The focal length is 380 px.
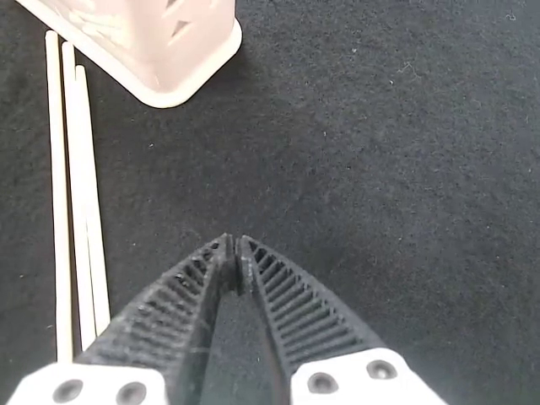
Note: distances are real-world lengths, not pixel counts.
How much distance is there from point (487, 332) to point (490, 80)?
13.7 cm

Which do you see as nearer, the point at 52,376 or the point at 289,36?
the point at 52,376

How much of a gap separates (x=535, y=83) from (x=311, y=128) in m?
0.13

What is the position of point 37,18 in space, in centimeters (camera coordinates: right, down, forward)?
(-12.5, -9.8, 21.1)

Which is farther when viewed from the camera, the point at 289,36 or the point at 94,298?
the point at 289,36

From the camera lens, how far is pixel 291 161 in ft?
0.65

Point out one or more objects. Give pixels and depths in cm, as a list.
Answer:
- basket (170,68): 18.0 cm

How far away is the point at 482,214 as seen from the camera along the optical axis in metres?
0.20

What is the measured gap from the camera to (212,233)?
185mm

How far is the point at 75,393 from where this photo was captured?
0.07 meters

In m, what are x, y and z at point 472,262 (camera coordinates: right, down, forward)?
(0.102, 0.032, 0.189)

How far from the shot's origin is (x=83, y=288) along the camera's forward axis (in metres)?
0.17

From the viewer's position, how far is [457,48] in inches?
8.77

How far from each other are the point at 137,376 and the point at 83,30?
0.585 ft

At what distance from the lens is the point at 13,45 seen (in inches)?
8.05

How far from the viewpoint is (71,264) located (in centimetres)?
17.7

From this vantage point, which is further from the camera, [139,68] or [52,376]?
[139,68]
